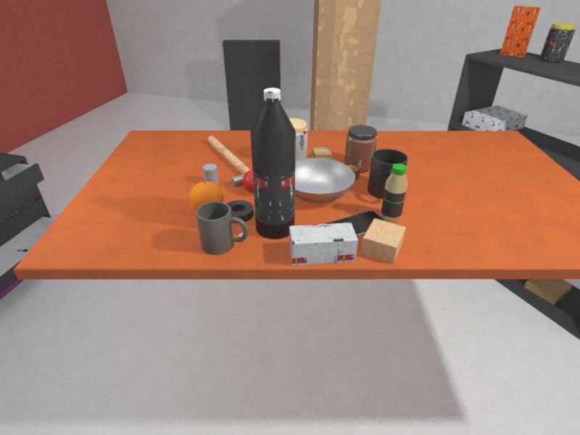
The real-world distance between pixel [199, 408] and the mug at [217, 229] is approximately 0.883 m.
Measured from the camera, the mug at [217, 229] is 0.774 m away.
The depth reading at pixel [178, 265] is 0.783 m.
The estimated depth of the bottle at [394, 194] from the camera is 0.862 m.
